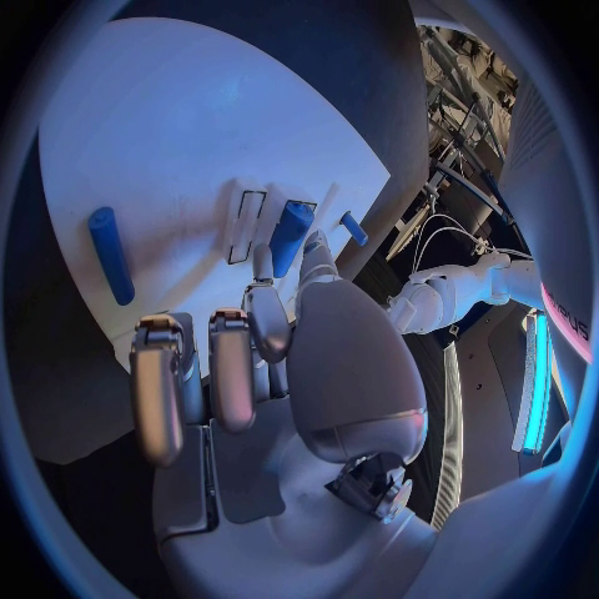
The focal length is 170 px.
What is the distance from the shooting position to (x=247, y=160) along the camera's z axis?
0.303 feet

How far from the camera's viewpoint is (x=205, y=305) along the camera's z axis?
0.531 ft

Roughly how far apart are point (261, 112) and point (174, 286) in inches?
4.71

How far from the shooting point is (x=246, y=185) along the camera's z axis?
3.83 inches

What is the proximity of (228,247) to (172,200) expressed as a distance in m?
0.053

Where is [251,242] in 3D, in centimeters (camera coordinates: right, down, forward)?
(-3.5, -3.7, 13.3)

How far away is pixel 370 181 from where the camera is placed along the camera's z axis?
21.3cm

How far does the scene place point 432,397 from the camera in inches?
54.31

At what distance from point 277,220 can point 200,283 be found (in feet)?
0.269

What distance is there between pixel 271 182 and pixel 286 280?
147mm

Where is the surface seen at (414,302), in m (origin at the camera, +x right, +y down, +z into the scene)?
(0.246, 0.006, 0.293)

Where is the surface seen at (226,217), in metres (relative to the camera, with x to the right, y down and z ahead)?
(-0.050, -0.048, 0.113)

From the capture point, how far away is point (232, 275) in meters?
0.162

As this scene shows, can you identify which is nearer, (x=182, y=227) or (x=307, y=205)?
(x=182, y=227)

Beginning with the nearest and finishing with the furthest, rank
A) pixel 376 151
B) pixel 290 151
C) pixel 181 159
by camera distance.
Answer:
1. pixel 181 159
2. pixel 290 151
3. pixel 376 151

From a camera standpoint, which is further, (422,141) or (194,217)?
(422,141)

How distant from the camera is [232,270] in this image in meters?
0.157

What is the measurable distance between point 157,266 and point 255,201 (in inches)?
3.08

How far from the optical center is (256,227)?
12.4 cm

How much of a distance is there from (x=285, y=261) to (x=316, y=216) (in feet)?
0.228

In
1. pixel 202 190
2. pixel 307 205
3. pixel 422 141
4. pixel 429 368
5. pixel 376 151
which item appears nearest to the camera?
pixel 202 190

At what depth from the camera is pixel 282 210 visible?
0.123m

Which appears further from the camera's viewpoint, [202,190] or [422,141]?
[422,141]
